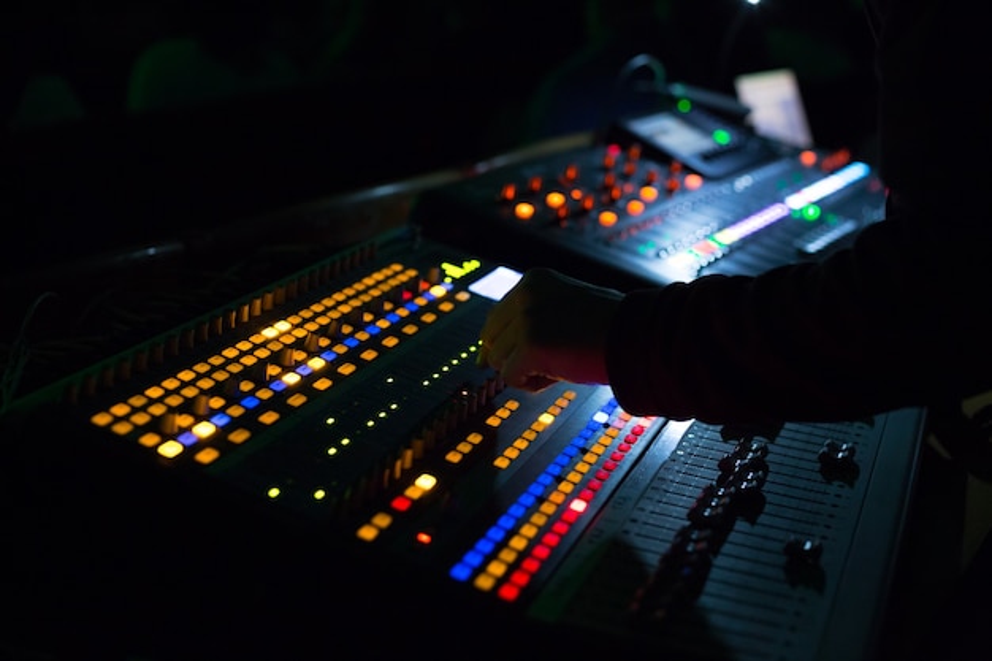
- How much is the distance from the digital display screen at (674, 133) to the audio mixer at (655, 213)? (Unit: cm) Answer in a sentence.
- The straight-line distance between the digital display screen at (674, 133) and the audio mixer at (655, 213) is 32 cm.
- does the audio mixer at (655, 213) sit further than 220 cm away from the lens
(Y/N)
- N
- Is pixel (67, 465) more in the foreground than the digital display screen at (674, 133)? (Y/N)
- Y
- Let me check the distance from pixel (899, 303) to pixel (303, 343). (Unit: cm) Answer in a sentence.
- The vector from pixel (899, 303) to pixel (303, 343) has a length of 52 cm.
